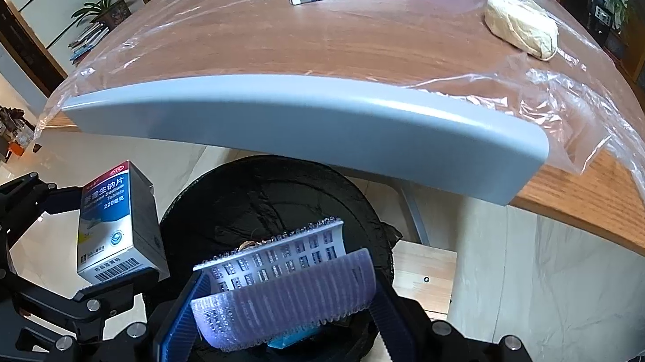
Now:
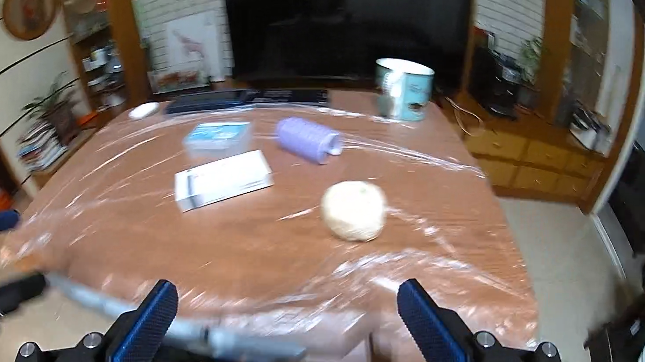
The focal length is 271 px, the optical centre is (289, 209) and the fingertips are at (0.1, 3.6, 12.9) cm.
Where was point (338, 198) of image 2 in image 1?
[505, 2]
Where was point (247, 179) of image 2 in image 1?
out of view
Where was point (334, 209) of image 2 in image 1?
[509, 9]
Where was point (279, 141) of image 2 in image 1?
out of view
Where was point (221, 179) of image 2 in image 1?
out of view
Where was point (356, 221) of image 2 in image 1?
[536, 26]
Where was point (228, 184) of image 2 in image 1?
out of view
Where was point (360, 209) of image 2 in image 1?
[538, 18]
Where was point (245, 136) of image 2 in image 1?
out of view
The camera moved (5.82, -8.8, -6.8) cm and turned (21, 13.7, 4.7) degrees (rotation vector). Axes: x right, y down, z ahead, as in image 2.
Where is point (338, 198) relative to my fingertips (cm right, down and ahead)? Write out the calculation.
In image 1: (505, 2)
Lens distortion: too large to triangulate
Depth ≈ 23.1 cm
Right of the camera = (x - centre x) * depth / focal length = (338 - 289) * 23.1 / 271 = 4.2 cm
Down from the camera = (y - centre y) * depth / focal length = (198 - 209) * 23.1 / 271 = -0.9 cm
Offset = (right, down, depth) - fingertips = (4.2, -0.9, 23.1) - (0.1, 3.6, 12.9) = (4.1, -4.5, 10.2) cm
Between the fingers? no
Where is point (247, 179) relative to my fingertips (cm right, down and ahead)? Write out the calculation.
In image 1: out of view, so can't triangulate
Depth ≈ 27.3 cm
Right of the camera = (x - centre x) * depth / focal length = (247 - 289) * 27.3 / 271 = -4.2 cm
Down from the camera = (y - centre y) * depth / focal length = (179 - 209) * 27.3 / 271 = -3.0 cm
Offset = (right, down, depth) - fingertips = (-4.2, -3.0, 27.3) - (0.1, 3.6, 12.9) = (-4.3, -6.6, 14.4) cm
Between the fingers? no
